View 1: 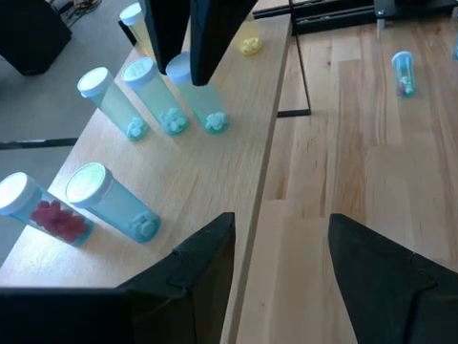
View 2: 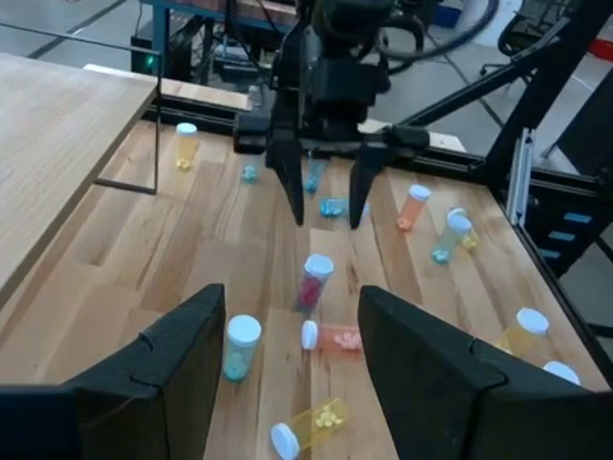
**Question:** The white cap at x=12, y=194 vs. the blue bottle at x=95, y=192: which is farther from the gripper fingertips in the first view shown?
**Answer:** The white cap

